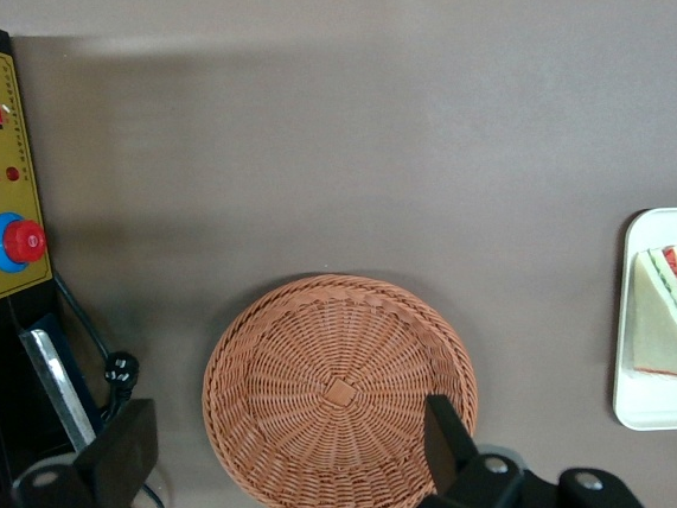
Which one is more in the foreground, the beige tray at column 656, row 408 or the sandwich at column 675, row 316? sandwich
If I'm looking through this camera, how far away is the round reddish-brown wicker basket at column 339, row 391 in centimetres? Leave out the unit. 53.5
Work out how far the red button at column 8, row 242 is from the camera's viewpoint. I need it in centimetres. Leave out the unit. 43.6
